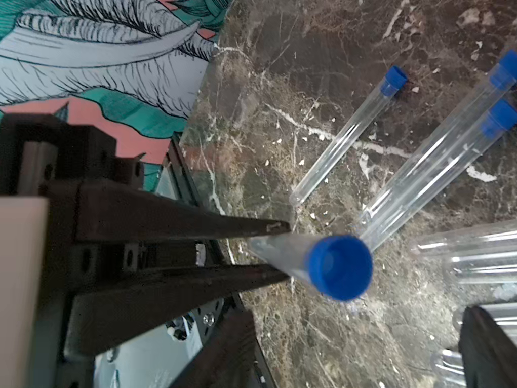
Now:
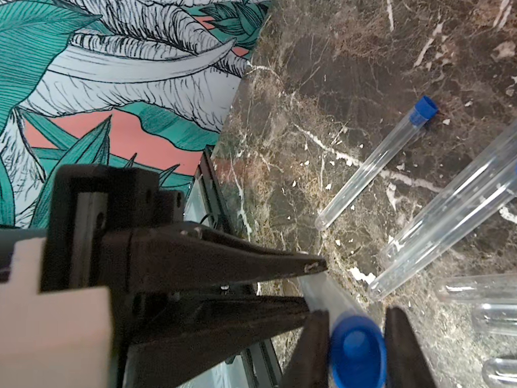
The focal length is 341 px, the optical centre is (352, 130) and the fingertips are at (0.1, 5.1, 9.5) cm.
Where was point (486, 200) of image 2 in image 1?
[453, 161]
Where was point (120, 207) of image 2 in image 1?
[71, 162]
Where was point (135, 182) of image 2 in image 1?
[88, 140]
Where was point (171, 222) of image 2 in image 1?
[128, 185]
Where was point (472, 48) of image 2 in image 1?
[439, 16]
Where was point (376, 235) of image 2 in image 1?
[350, 204]
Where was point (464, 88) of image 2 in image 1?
[431, 56]
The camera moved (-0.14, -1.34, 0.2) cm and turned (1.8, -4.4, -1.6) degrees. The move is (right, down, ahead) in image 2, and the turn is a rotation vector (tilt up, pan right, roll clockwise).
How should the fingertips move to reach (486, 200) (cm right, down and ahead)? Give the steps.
In image 1: (453, 161)
Lens distortion: small, but non-square pixels can throw off triangulation
Depth by eye ≈ 20.7 cm
Right of the camera ≈ 8.2 cm
Down from the camera ≈ 4.0 cm
Offset = (right, down, depth) − fingertips = (8.2, 4.0, 20.7) − (0.1, 5.1, 9.5) = (8.1, -1.1, 11.2) cm
Is that point where the fingertips would close? no
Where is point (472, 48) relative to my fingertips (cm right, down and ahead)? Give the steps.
In image 1: (439, 16)
Lens distortion: small, but non-square pixels can throw off triangulation
Depth by eye ≈ 25.0 cm
Right of the camera ≈ 8.9 cm
Down from the camera ≈ -5.6 cm
Offset = (right, down, depth) − fingertips = (8.9, -5.6, 25.0) − (0.1, 5.1, 9.5) = (8.8, -10.7, 15.5) cm
Is that point where the fingertips would close? no
